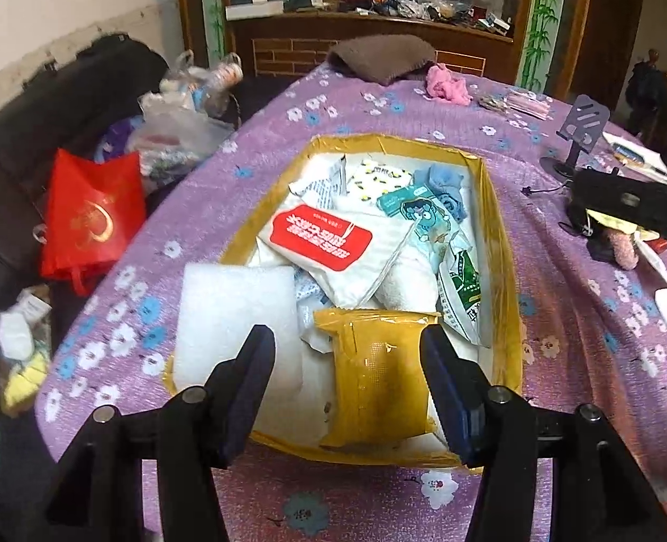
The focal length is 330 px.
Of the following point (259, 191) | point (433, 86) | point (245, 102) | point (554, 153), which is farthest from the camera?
point (245, 102)

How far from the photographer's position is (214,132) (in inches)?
34.29

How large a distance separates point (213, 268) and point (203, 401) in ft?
0.40

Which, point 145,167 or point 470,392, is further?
point 145,167

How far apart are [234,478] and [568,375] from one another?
0.24 meters

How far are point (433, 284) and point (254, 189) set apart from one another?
0.21 m

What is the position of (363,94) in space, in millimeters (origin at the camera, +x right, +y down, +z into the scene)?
(51, -307, 510)

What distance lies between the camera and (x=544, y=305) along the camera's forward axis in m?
0.23

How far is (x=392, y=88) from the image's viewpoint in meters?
0.54

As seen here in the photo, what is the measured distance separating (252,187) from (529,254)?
0.937ft

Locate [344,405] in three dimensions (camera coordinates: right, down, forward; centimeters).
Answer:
(0.5, 6.8, 15.7)

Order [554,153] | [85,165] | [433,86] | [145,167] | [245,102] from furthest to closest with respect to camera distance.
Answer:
[245,102]
[145,167]
[85,165]
[433,86]
[554,153]

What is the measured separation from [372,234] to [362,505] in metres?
0.17

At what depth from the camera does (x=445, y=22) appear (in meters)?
0.93

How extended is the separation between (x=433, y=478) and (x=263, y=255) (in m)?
0.19

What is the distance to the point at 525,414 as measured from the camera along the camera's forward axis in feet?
0.21

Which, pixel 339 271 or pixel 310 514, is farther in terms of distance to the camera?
pixel 339 271

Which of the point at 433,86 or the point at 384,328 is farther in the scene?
the point at 433,86

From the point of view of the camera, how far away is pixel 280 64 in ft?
3.90

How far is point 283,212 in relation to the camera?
9.52 inches

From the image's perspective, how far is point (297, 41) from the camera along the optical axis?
1092 millimetres

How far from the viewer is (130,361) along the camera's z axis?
194 mm

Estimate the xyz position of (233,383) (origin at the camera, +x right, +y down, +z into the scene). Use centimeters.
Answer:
(-2.9, 3.3, 8.8)
